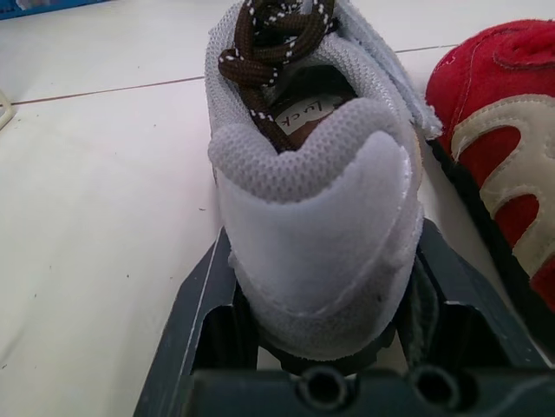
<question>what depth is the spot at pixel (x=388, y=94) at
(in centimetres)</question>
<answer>7.0 centimetres.</answer>
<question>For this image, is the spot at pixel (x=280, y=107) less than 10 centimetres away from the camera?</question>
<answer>Yep.</answer>
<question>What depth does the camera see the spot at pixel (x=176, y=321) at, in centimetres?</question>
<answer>6.2 centimetres.</answer>
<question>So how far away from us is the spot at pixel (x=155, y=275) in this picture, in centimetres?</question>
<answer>11.6 centimetres.</answer>
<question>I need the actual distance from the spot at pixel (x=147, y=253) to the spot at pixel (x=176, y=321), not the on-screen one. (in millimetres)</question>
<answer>67 millimetres.</answer>
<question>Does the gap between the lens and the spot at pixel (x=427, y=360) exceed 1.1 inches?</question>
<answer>Yep.</answer>
